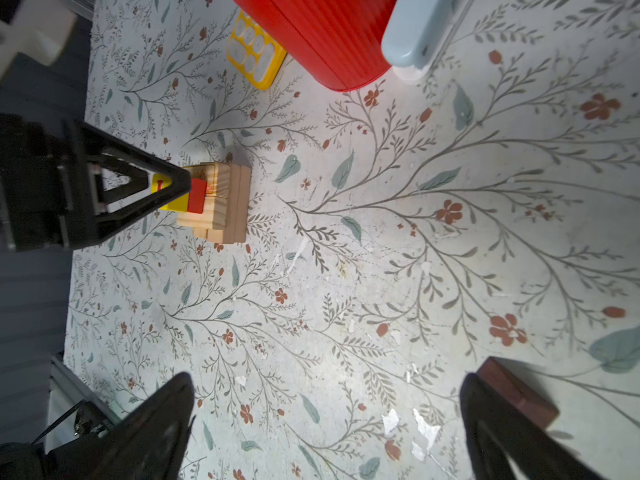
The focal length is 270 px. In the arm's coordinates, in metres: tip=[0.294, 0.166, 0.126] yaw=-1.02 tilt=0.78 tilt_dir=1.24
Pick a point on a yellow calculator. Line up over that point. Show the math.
Yellow calculator: pixel (254, 52)
Going straight down, the gripper lands at: (410, 324)
Offset right in the image: about -0.144 m
Offset up in the image: about 0.243 m
Image right, in the arm's axes = (cos(yaw), sin(yaw)) = (cos(-1.02), sin(-1.02)) = (0.523, -0.852)
Image up, in the arm's axes = (-sin(yaw), cos(yaw)) = (0.852, 0.523)
Move = offset right * image right + offset up * image up = -0.144 * (0.523, -0.852) + 0.243 * (0.852, 0.523) = (0.132, 0.250) m
Target = tip + move = (0.294, 0.166) + (0.132, 0.250) = (0.426, 0.416) m
Distance to move = sqrt(0.132^2 + 0.250^2) = 0.283 m
Already lined up (within 0.02 m)? 0.283 >= 0.02, so no
